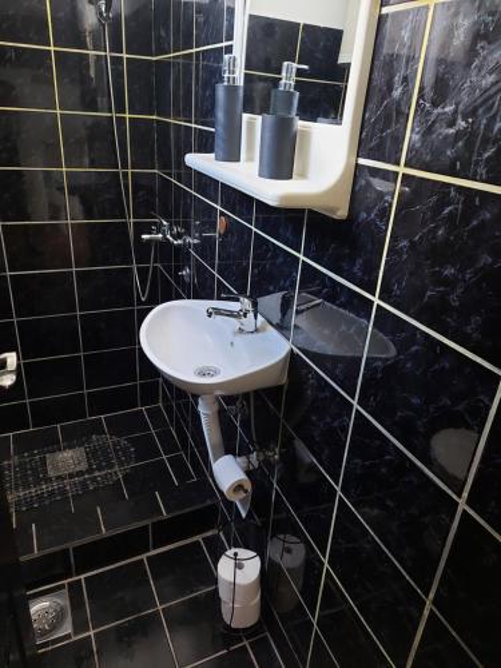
3D distance between the black marble tile at column 397, row 501 and the black soap dispenser at column 281, row 128:
61 cm
the black soap dispenser at column 281, row 128 depth:
99 cm
the floor drain cover at column 50, row 616 / the toilet paper roll at column 241, row 576 distance:
47 cm
the toilet paper roll at column 241, row 576 camera distance:
134 cm
lens-to-black marble tile at column 397, row 501 distance:
91 cm
